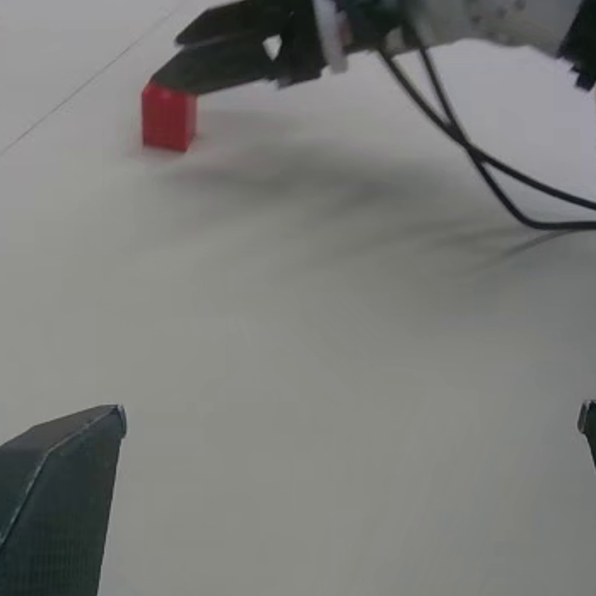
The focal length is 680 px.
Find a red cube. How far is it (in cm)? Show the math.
Pixel: (168, 108)
Endpoints: (169, 89), (169, 149)
Size in pixels = 149 - 89 = 60 px
Physical size ≈ 3.5 cm
Depth = focal length * physical size / size in pixels = 680 * 3.5 / 60 = 39.7 cm
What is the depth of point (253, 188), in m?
0.397
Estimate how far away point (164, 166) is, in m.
0.406
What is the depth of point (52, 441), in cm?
7.9
